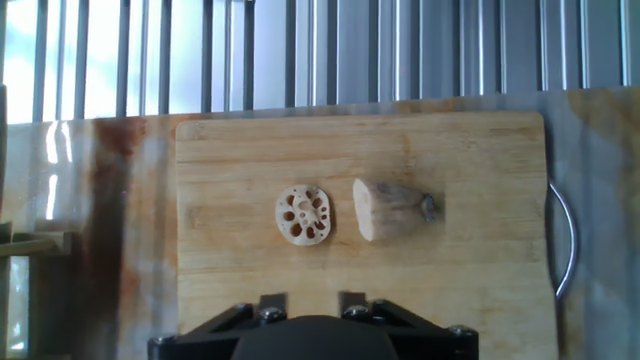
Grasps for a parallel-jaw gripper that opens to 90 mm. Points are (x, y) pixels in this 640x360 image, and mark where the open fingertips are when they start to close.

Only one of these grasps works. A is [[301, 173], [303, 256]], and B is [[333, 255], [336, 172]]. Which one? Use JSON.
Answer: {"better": "A", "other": "slips"}

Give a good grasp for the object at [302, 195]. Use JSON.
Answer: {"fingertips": [[282, 178], [325, 252]]}

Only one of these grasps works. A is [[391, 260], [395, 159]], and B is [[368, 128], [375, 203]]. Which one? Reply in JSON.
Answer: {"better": "A", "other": "finger_hits_object"}

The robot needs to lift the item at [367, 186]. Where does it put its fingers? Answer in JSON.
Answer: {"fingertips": [[389, 170], [398, 246]]}

